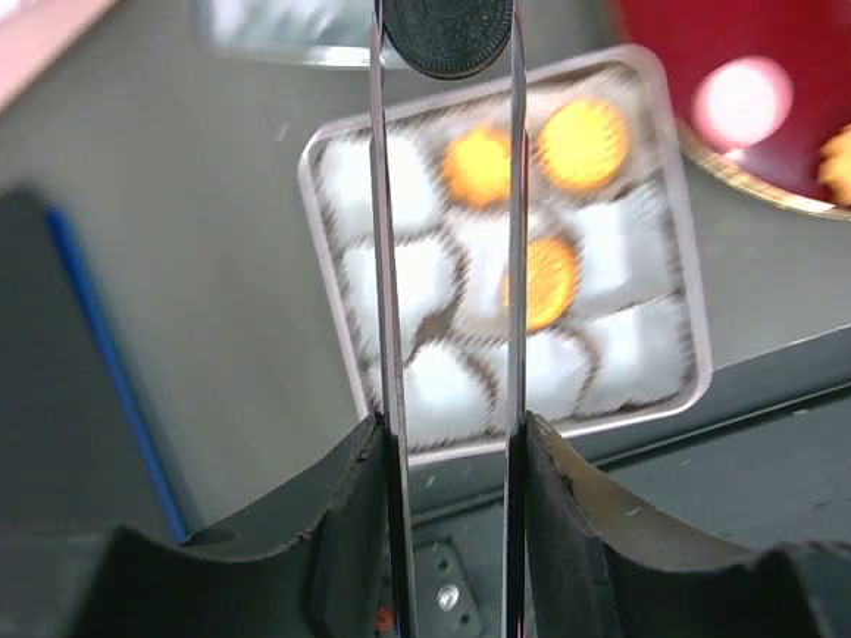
If this image were displayed normally, would the part of the red plate located at (841,55) show up on the left or right half? Return JSON. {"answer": "right"}
To push the orange cookie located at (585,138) off the farther of the photo's left and right edges, which side of it do I poke, right or left? Return JSON. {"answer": "right"}
Which side of the orange cookie do I put my fingers on to slide it farther from the gripper, left or right, in the camera view? Return JSON. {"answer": "left"}
